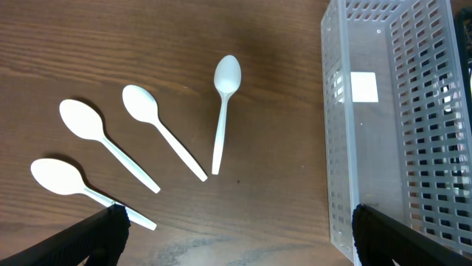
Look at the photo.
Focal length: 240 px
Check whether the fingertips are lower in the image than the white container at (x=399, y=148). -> yes
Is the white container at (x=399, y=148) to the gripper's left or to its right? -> right
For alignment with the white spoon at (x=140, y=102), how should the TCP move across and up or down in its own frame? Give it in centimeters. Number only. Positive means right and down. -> (-13.1, 3.2)
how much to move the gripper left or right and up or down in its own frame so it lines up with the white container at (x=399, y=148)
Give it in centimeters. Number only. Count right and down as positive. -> (22.5, 9.2)
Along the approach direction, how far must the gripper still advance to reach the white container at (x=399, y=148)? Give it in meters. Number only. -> 0.218
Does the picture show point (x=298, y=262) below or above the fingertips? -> below
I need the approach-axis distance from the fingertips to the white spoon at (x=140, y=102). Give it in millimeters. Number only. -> 238
